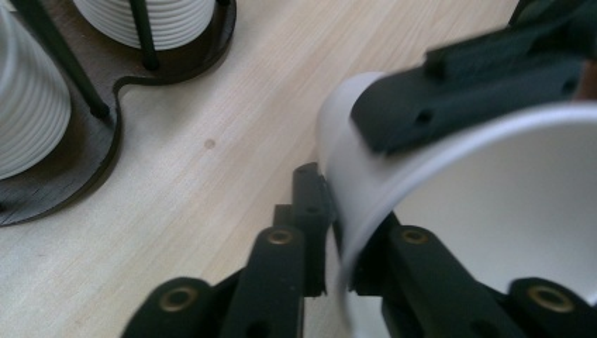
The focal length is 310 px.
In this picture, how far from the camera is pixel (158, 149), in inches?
roughly 7.0 in
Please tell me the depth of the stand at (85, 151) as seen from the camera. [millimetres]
roughly 154 mm
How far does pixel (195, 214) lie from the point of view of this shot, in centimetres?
roughly 17.8 cm
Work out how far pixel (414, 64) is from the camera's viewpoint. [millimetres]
roughly 257 mm
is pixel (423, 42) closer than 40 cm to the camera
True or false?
true
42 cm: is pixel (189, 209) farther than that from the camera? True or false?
false
